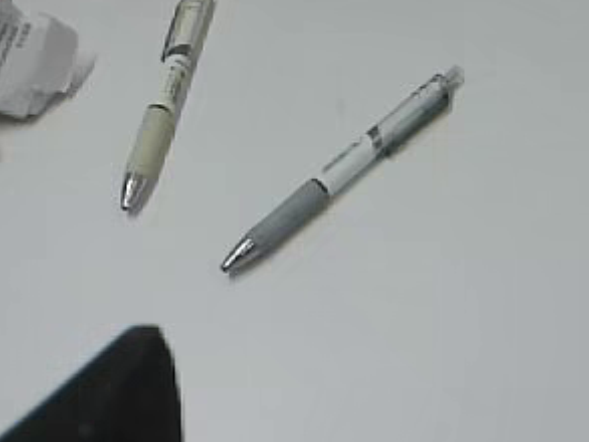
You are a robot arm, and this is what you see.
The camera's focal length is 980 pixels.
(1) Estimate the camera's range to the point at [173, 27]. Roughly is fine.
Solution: Roughly 19 in.
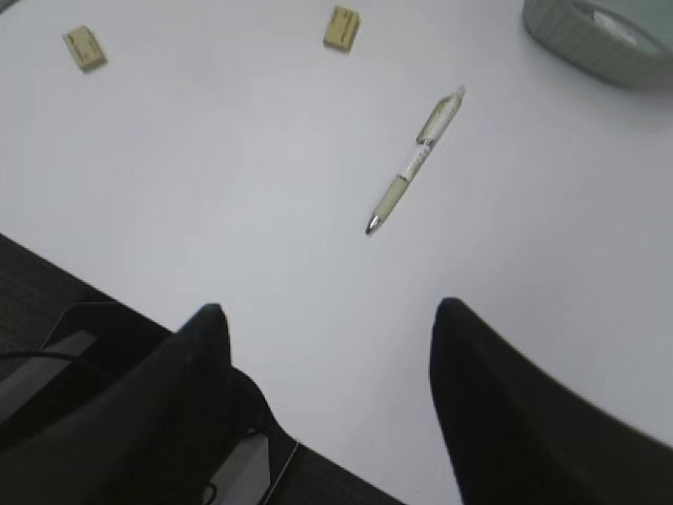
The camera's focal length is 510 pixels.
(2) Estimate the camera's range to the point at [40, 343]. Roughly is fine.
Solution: Roughly 41 in.
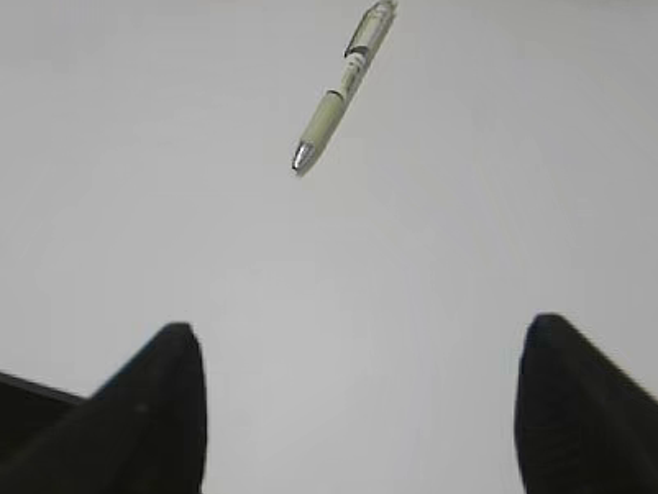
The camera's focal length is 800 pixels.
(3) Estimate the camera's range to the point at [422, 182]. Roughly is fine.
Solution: Roughly 16 in.
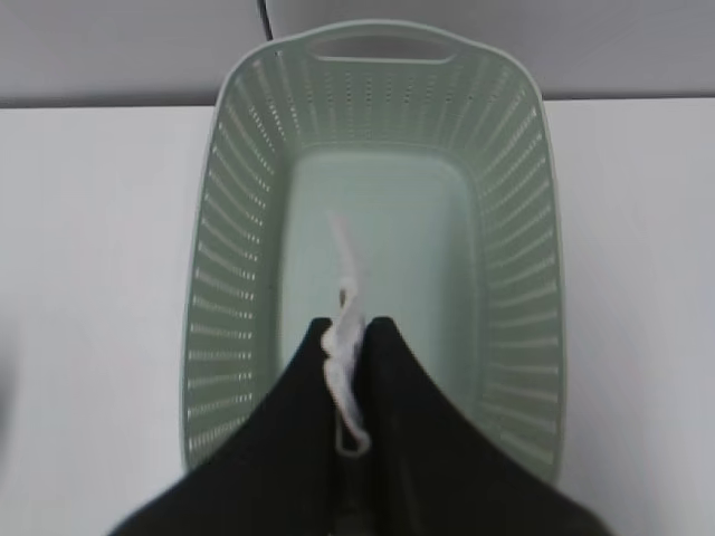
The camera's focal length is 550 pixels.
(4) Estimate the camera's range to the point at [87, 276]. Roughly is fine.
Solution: Roughly 12 in.
